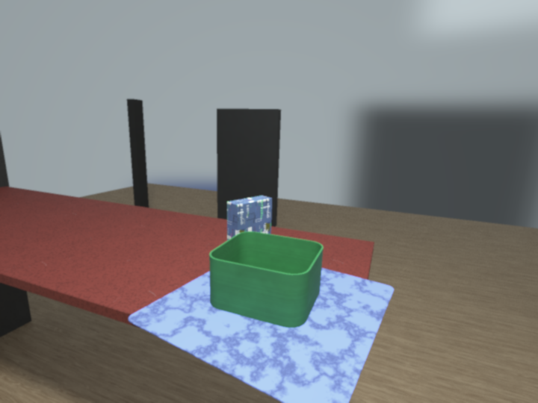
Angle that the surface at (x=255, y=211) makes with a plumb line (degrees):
0
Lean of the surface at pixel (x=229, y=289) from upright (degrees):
0
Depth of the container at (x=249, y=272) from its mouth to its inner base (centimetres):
10.3
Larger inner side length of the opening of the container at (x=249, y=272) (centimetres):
20.0
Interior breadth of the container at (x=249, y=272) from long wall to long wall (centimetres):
17.7
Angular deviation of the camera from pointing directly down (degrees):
77
